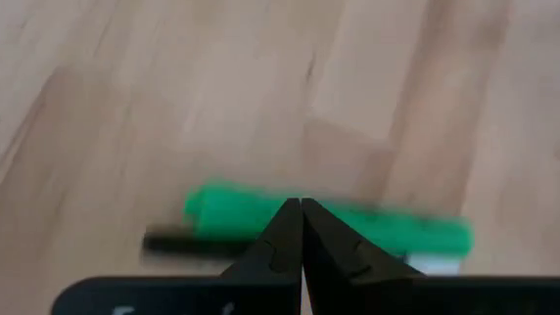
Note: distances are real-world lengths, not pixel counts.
how far away is pixel column 529, row 104 from pixel column 453, row 89
0.056 m
Looking at this photo, what's the depth of pixel column 449, row 93?
0.166 m
Which is at a greater distance from the camera, pixel column 12, row 213 or pixel column 529, row 104?
pixel column 529, row 104
From this vantage point, how far off is pixel column 300, row 187?
0.137 m
What's the distance to pixel column 298, row 188 from the camera position?
0.137 m
what is distance between pixel column 307, row 22 and pixel column 300, row 187
0.073 m
how far away is pixel column 453, row 89 from the camera in this shot
0.167 m
